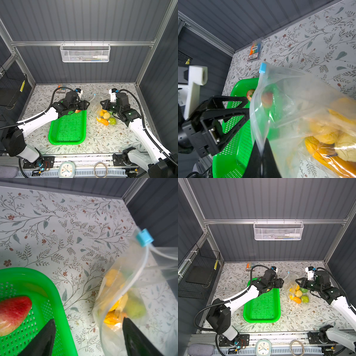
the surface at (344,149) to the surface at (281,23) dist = 554 millimeters
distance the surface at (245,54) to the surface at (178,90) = 576 millimeters
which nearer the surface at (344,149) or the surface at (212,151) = the surface at (212,151)
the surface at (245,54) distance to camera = 691 millimeters
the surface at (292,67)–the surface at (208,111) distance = 339 millimeters
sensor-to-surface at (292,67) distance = 409 millimeters
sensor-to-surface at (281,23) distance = 535 millimeters
